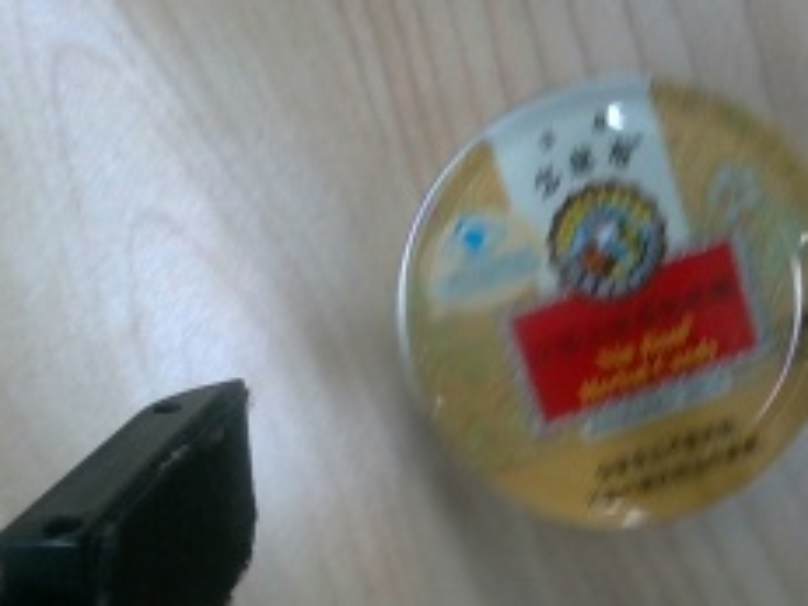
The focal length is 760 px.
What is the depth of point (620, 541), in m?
0.151
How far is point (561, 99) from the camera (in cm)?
11.1
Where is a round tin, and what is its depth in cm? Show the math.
Pixel: (624, 271)
Edge pixels: (554, 97), (691, 509)
Span in pixels = sqrt((691 - 554)^2 + (509 - 97)^2) = 434 px
Real span ≈ 6.8 cm
Depth = focal length * real span / span in pixels = 760 * 6.8 / 434 = 11.9 cm
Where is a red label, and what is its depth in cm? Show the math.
Pixel: (610, 348)
Edge pixels: (530, 371), (744, 295)
Span in pixels = sqrt((744 - 530)^2 + (371 - 295)^2) = 227 px
Real span ≈ 3.6 cm
Depth = focal length * real span / span in pixels = 760 * 3.6 / 227 = 12.1 cm
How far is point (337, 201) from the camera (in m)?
0.134
